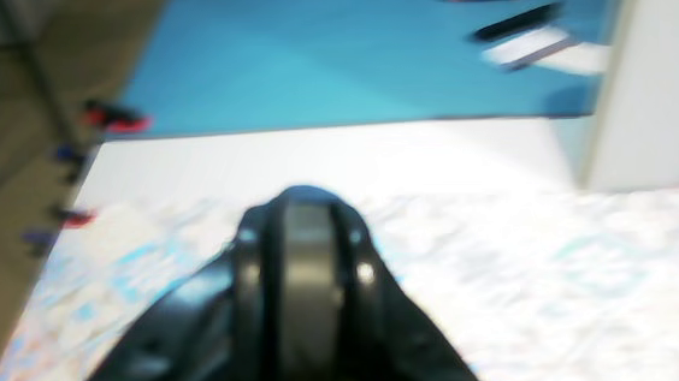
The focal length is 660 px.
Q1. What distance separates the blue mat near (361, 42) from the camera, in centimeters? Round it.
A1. 105 cm

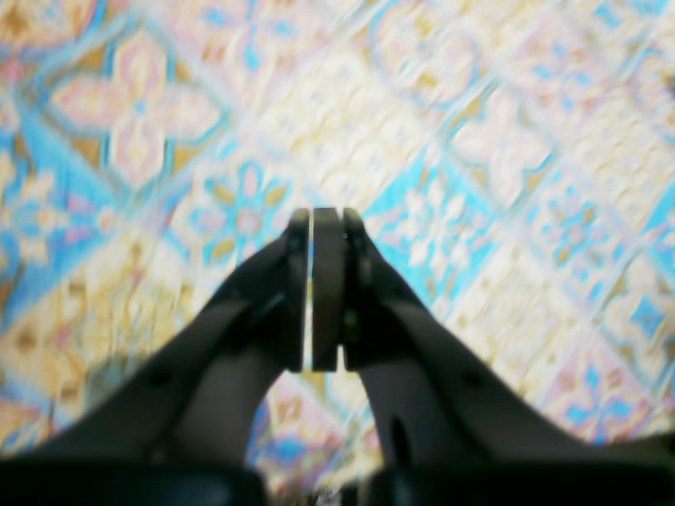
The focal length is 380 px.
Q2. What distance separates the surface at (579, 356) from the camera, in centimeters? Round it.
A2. 28 cm

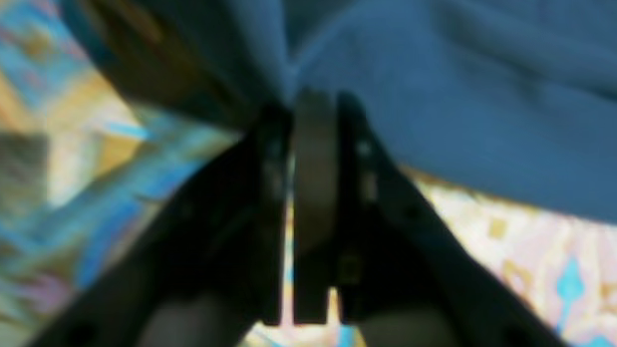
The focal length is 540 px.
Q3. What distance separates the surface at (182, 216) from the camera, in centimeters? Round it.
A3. 8 cm

